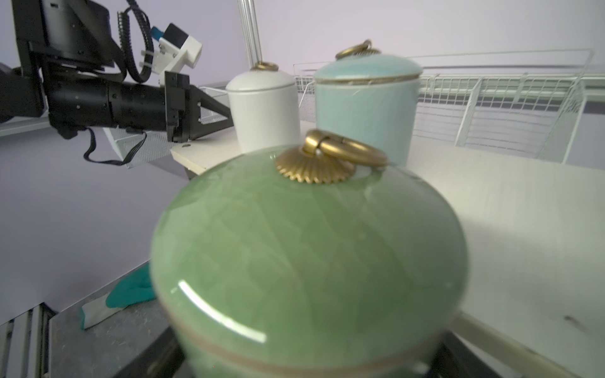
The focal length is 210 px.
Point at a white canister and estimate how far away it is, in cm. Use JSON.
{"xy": [263, 95], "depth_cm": 20.3}
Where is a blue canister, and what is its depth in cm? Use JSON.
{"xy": [368, 85], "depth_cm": 13.8}
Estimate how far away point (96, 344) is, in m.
0.430
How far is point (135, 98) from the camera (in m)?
0.250
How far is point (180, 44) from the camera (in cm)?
27.8
